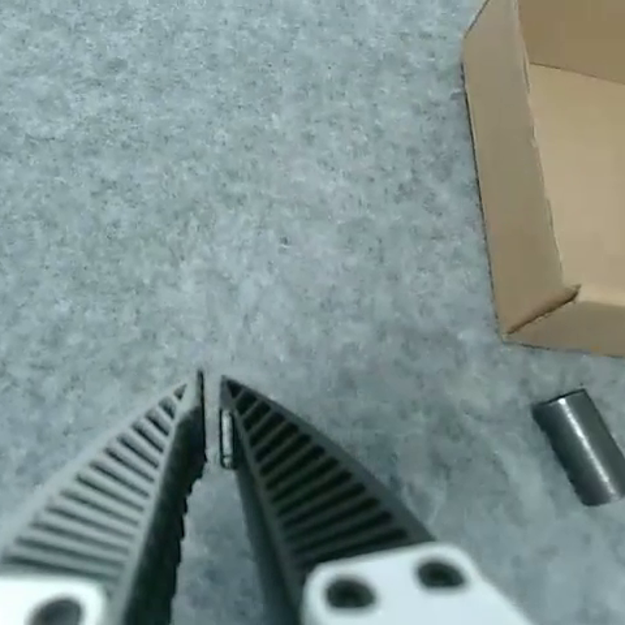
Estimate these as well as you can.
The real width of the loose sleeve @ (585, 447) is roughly 1.7 centimeters.
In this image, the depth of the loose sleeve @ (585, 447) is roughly 18.1 centimeters.
